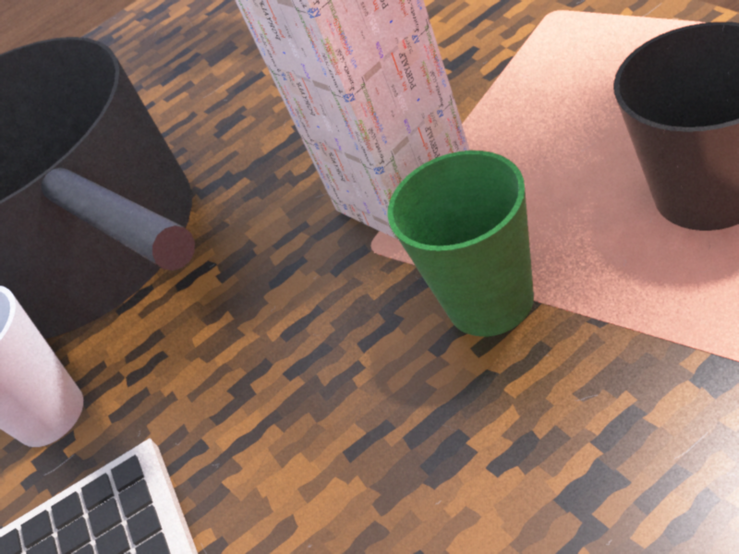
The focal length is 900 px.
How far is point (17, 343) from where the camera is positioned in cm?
50.6

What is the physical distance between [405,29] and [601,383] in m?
0.220

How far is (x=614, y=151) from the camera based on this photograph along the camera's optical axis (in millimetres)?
567

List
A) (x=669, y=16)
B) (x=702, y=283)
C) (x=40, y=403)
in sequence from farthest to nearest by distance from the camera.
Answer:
1. (x=669, y=16)
2. (x=40, y=403)
3. (x=702, y=283)

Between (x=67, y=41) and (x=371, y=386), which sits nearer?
(x=371, y=386)

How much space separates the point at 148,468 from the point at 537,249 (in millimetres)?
257

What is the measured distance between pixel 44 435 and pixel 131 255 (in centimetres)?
13.4

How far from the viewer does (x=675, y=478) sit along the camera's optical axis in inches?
16.32

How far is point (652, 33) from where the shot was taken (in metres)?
0.634

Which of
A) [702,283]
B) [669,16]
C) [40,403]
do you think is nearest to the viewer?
[702,283]

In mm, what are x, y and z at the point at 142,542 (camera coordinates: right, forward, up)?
(-119, 468, -139)

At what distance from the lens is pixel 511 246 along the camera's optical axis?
0.450m

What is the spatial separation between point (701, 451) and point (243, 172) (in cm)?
39.7

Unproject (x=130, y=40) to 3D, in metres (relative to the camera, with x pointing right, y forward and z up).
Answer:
(-0.236, 0.886, 0.235)

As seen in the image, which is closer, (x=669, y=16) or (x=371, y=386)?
(x=371, y=386)

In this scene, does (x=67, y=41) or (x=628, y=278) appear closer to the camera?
(x=628, y=278)

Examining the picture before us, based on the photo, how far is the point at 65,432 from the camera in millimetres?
557

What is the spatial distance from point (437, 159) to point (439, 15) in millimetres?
297

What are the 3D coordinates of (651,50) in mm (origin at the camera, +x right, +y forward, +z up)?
(156, 493, 125)

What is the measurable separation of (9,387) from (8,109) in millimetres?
288

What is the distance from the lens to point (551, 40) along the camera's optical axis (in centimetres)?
66.6

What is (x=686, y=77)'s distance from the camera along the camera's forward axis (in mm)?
507

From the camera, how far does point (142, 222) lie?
434 mm
